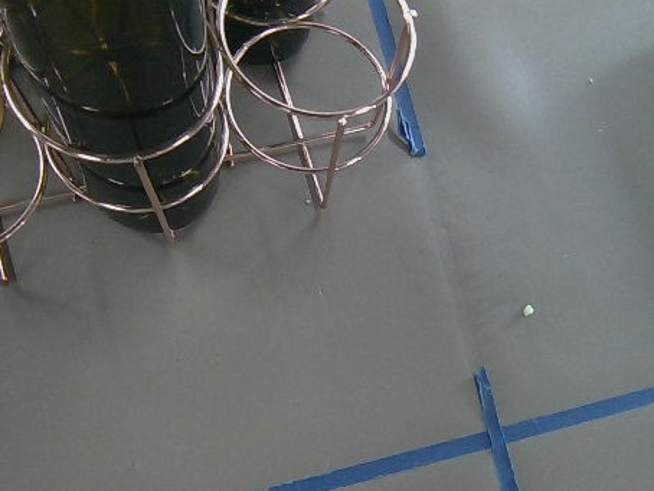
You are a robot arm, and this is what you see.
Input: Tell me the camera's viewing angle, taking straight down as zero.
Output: Roughly 19 deg
